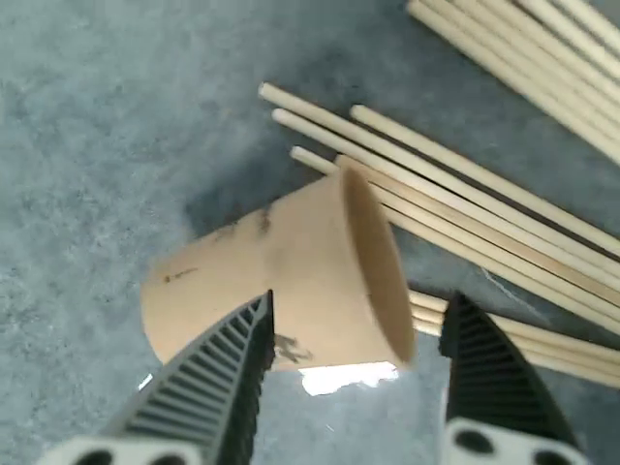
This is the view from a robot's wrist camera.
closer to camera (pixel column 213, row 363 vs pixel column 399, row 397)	pixel column 213, row 363
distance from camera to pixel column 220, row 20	181 mm
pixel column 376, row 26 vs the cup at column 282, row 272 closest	the cup at column 282, row 272
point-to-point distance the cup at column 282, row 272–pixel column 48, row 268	146 mm
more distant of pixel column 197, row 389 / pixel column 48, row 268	pixel column 48, row 268
